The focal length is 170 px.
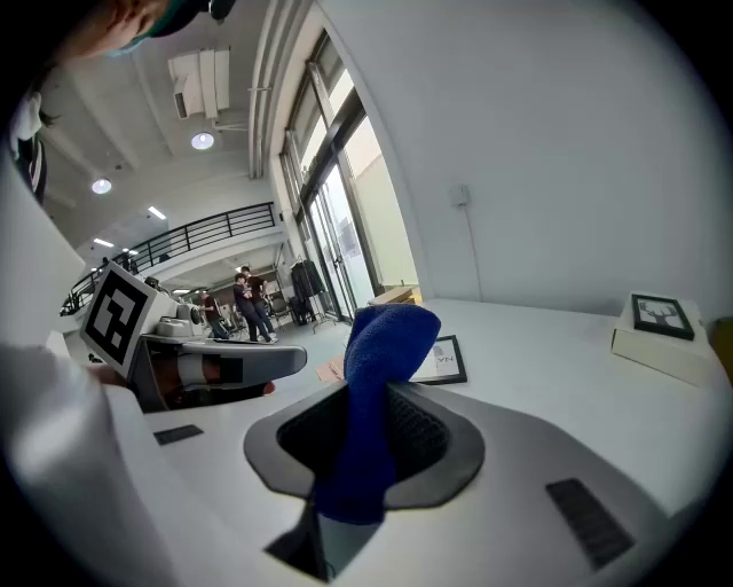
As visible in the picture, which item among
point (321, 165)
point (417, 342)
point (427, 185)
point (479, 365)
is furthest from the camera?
point (321, 165)

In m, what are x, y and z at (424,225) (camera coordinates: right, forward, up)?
(0.315, 0.906, 0.388)

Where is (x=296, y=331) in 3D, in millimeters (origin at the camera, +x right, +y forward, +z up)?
(-1622, 3732, -837)

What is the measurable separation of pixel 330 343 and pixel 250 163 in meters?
5.099

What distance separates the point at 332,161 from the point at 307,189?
0.978m

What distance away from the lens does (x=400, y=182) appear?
0.898 m

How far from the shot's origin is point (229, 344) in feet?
0.376

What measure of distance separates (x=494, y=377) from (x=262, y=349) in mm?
414

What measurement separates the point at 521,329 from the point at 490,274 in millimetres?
349

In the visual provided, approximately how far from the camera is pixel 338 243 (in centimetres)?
255.5

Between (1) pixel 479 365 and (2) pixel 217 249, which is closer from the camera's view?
(1) pixel 479 365

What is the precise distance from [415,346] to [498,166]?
809mm

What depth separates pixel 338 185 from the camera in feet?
6.693

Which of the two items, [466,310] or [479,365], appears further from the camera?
[466,310]

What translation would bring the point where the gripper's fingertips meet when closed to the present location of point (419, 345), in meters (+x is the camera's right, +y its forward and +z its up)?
(0.041, 0.003, 0.020)

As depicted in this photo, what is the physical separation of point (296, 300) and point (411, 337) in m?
4.222

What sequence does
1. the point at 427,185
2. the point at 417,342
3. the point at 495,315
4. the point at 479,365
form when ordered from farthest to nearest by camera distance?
the point at 427,185 → the point at 495,315 → the point at 479,365 → the point at 417,342

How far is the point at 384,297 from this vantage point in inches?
46.14

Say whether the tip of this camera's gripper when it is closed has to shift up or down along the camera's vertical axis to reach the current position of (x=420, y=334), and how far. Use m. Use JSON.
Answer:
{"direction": "up", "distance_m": 0.027}

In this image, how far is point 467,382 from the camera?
320 mm

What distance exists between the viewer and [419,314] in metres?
0.116

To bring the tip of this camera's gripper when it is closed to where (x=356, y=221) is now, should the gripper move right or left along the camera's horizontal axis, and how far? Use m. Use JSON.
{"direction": "left", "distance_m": 0.117}

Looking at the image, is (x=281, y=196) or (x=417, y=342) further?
(x=281, y=196)

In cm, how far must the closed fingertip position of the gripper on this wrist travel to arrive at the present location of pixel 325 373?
106.1

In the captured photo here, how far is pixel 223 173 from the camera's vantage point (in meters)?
3.402

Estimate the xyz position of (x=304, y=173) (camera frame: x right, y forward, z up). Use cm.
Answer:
(-118.4, 275.2, 225.8)

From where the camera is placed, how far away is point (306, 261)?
3300 millimetres
